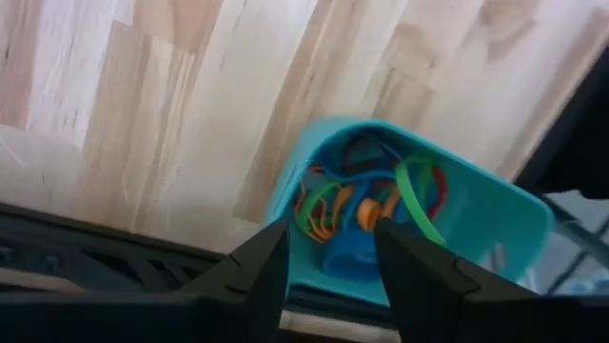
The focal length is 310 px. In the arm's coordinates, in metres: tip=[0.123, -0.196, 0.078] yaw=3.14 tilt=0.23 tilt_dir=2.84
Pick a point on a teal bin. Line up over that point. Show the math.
Teal bin: pixel (476, 206)
Where the gripper would land: (294, 151)
Offset right in the image ≈ 0.119 m
Offset up in the image ≈ -0.041 m
Image right, in the arm's axes = (cos(yaw), sin(yaw)) = (cos(3.14), sin(3.14)) = (-1.000, 0.002)
Image up, in the arm's axes = (-sin(yaw), cos(yaw)) = (-0.002, -1.000)
Move = offset right × image right + offset up × image up = 0.119 × (-1.000, 0.002) + (-0.041) × (-0.002, -1.000) = (-0.119, 0.041) m
New position = tip + move = (0.123, -0.196) + (-0.119, 0.041) = (0.004, -0.155) m
Distance to move = √((-0.119)² + 0.041²) = 0.126 m
Lined up to begin with (within 0.02 m)? 0.126 ≥ 0.02, so no
